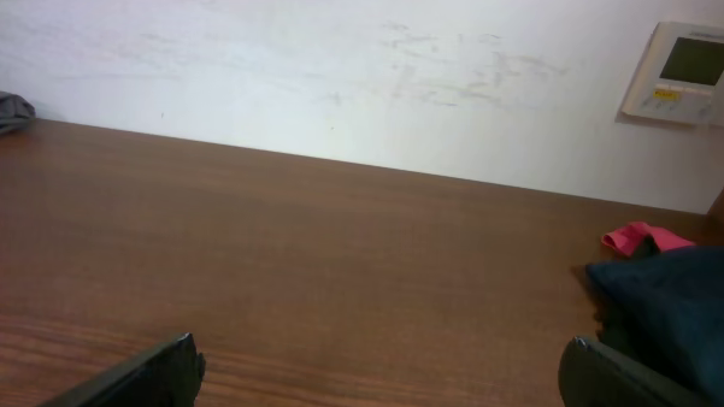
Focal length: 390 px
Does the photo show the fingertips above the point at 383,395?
yes
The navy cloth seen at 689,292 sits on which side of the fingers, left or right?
right
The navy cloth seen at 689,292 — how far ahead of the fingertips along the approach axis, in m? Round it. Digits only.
0.22
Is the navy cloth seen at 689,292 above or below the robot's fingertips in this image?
above
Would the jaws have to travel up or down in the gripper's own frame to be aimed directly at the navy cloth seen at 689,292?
down
